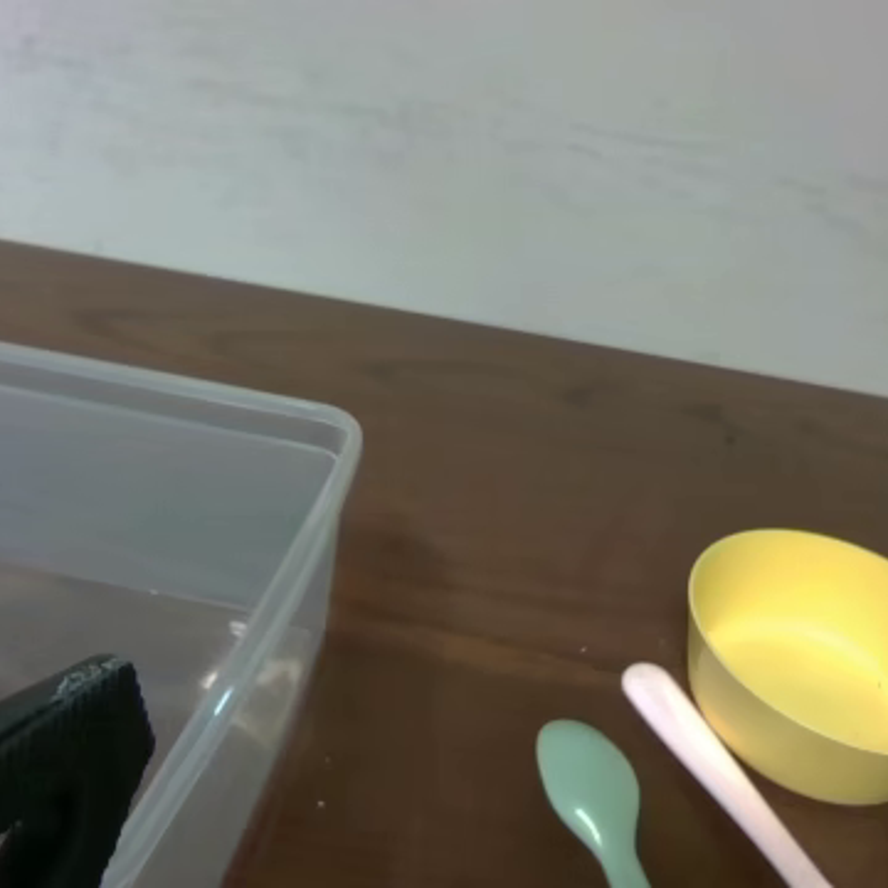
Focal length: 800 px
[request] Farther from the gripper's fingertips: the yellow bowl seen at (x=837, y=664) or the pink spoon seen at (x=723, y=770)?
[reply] yellow bowl
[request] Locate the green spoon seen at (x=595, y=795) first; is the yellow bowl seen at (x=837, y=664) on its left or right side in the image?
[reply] right
